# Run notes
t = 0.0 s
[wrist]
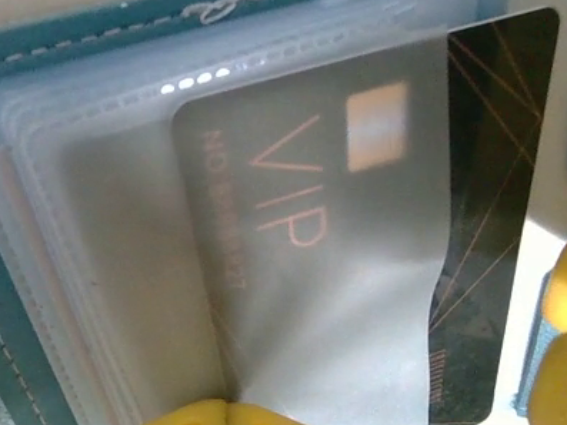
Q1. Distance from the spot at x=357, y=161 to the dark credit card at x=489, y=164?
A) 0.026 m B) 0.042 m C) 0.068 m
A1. A

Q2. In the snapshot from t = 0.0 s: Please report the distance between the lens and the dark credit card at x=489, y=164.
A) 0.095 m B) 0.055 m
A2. A

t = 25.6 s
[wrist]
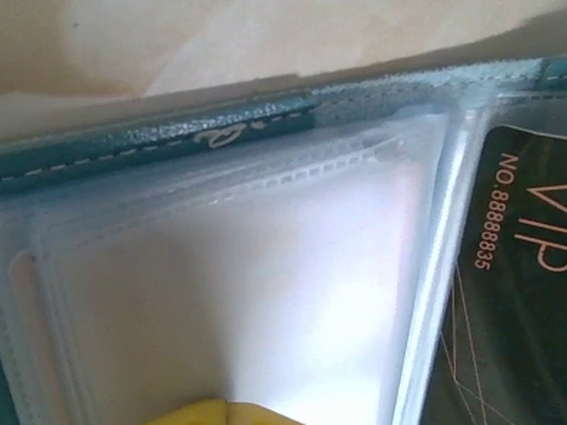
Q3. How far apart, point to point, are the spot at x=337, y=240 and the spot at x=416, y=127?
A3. 0.021 m

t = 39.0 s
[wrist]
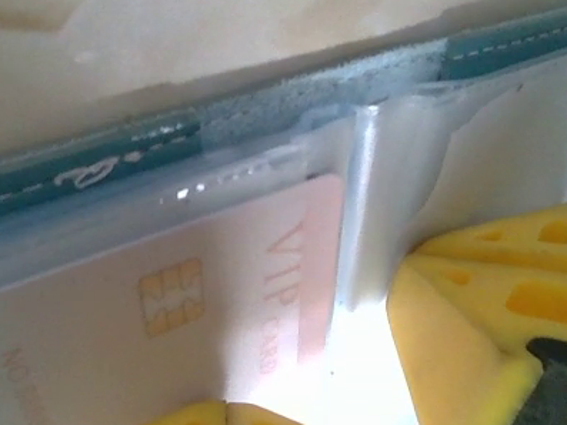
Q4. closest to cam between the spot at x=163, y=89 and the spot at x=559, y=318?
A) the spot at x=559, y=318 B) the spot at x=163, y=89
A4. B

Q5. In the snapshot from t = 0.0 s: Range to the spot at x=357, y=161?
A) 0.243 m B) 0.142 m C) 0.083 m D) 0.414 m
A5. C

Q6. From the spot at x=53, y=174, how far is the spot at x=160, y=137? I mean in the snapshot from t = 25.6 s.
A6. 0.014 m

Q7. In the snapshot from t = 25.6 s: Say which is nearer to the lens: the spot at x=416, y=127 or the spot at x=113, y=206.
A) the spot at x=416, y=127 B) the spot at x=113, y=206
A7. B

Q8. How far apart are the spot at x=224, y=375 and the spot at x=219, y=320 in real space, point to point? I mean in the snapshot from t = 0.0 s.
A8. 0.012 m

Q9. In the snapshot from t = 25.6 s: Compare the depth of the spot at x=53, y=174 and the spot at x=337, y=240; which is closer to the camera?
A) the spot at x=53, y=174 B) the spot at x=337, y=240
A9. A

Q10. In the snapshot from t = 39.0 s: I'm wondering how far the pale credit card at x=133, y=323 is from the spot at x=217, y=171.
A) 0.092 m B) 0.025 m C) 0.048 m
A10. B

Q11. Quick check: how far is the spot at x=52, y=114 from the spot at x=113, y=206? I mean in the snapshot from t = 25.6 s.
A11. 0.013 m

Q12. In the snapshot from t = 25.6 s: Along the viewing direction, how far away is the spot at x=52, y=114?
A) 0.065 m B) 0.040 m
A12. A

